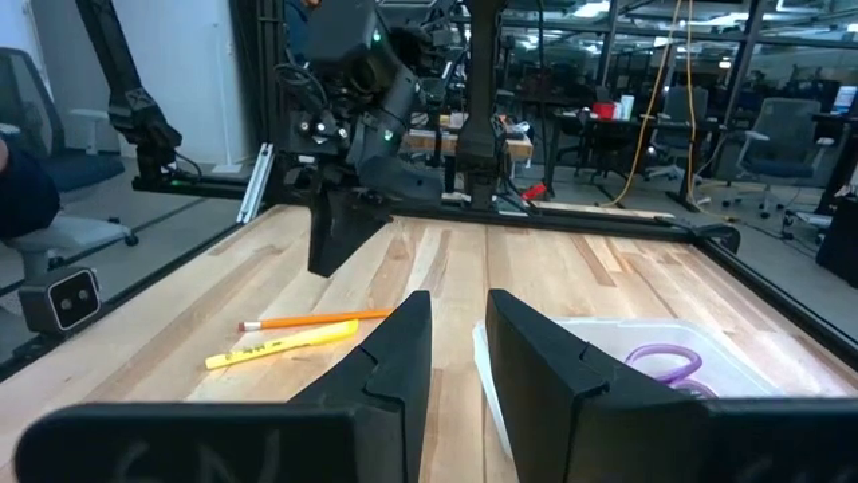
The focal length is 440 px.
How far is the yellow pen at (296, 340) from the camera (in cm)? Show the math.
True size ≈ 13.4 cm
Endpoints: (205, 363), (357, 326)
Size in the image = √((357 - 205)² + (363 - 326)²) = 156 px
Depth = focal length × true size / size in the image = 440 × 13.4 / 156 = 37.8 cm
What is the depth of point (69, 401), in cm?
31.1
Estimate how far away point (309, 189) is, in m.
0.406
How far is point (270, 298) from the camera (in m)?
0.472
